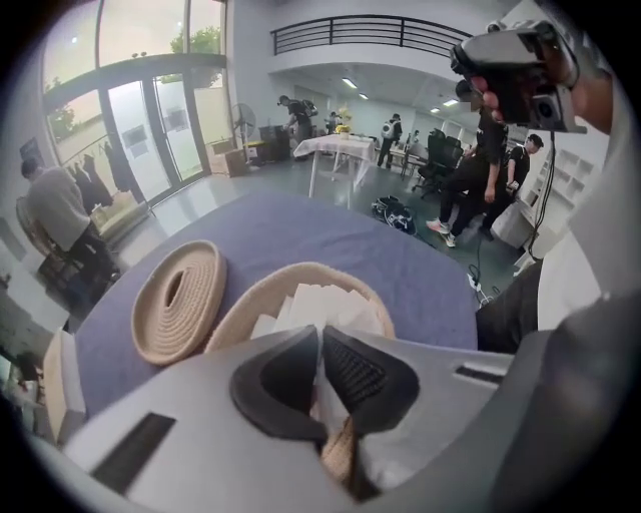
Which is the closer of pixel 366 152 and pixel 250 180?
pixel 366 152

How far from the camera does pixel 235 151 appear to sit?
2517 mm

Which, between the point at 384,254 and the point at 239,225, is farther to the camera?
the point at 239,225

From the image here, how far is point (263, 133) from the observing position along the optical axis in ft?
10.03

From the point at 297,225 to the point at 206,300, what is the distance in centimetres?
23.0

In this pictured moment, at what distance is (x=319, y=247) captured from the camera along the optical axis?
0.29m

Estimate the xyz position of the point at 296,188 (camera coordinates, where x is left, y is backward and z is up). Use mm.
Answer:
(346, -2301, 1034)

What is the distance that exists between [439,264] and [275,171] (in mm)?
3338

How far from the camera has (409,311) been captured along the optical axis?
0.20 metres

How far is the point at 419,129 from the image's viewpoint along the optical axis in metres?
3.27

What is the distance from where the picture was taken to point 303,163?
3309mm

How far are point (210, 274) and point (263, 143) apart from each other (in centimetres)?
395.2

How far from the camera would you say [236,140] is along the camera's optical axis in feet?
9.69

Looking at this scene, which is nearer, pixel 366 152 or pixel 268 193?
pixel 268 193

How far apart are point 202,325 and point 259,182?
2.82 m

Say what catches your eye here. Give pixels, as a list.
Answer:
- tissue (326,305)

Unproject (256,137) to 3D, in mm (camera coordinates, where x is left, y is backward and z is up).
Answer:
(1559, -3116, 2927)

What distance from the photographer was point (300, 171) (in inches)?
114.16
